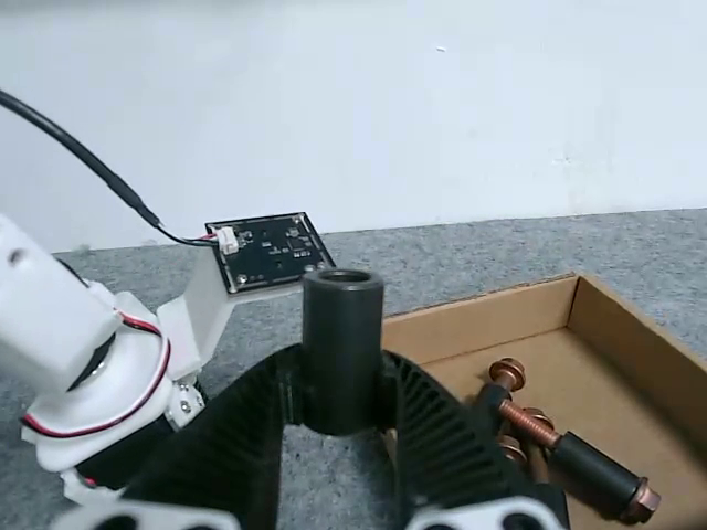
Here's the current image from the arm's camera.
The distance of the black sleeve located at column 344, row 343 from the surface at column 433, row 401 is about 2.3 centimetres.
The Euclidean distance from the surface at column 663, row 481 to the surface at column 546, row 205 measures 28.9 centimetres.
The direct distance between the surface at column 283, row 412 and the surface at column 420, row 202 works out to 37.2 centimetres.
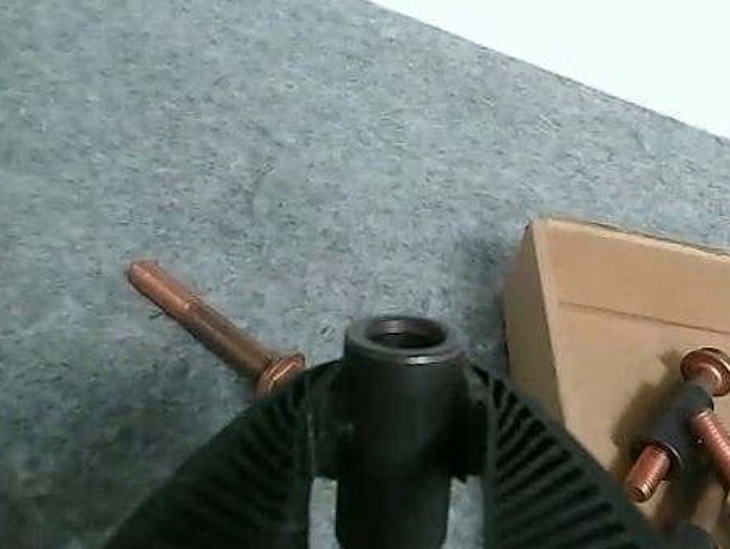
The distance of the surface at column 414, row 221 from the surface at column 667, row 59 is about 21.2 centimetres.
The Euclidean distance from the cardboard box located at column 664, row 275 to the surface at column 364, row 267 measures 11.8 centimetres.
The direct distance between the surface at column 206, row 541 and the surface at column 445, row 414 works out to 4.5 centimetres.
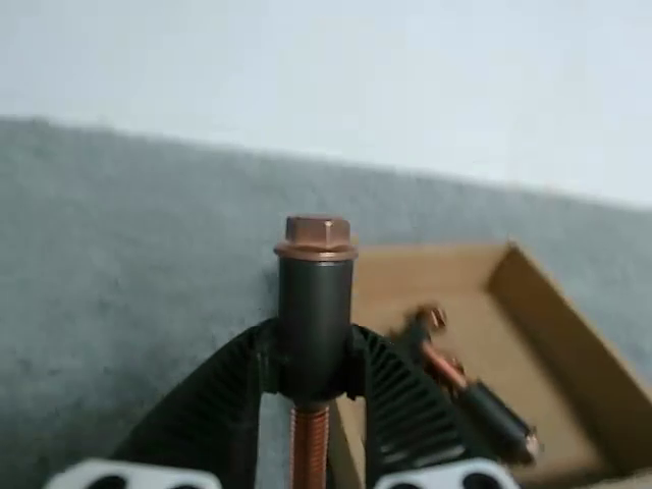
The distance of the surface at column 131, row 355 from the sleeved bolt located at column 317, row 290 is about 17.0 centimetres.
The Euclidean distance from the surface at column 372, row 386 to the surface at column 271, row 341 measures 2.9 centimetres.
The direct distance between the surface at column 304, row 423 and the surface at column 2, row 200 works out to 31.9 centimetres.
